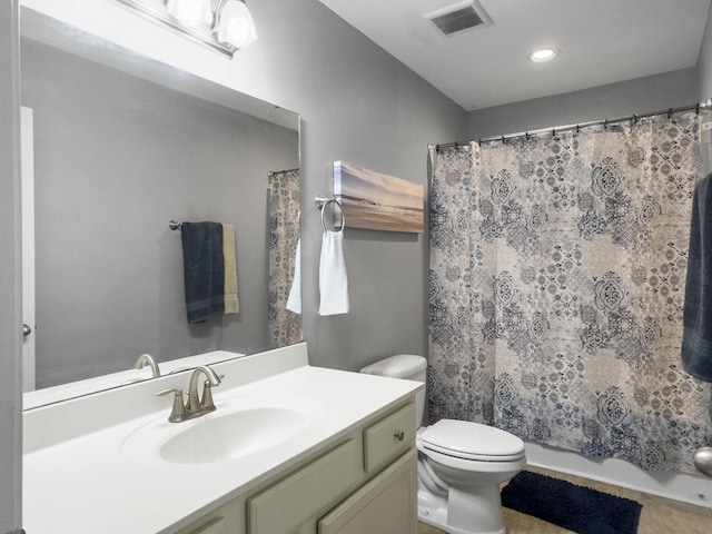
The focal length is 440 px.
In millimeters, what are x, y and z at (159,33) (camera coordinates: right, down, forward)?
(-596, -708, 1345)

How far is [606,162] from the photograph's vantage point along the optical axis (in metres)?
2.36

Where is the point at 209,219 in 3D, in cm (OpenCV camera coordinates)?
(-49, -16, 149)

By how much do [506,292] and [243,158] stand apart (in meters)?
1.73

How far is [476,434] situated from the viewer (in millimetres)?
1995

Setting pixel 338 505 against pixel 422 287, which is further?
pixel 422 287

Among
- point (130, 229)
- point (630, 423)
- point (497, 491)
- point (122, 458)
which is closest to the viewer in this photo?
point (122, 458)

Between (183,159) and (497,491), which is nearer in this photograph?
(183,159)

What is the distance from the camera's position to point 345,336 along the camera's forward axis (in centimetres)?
214

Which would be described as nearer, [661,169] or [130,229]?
[130,229]

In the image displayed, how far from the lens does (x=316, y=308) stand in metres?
1.96

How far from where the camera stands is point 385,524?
1.33m

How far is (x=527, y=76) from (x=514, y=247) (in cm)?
114

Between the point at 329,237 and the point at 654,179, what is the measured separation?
1.69m

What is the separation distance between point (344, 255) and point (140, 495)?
1.43 metres

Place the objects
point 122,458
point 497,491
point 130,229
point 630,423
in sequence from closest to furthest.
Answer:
point 122,458, point 130,229, point 497,491, point 630,423

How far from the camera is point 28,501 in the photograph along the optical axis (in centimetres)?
78

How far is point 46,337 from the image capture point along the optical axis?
110 centimetres

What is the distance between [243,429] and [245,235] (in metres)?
0.68

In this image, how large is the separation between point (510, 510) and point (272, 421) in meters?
1.51

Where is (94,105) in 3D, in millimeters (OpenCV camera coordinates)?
(-699, -432, 1182)

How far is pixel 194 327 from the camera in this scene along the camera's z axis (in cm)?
145

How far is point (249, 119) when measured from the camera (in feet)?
5.36
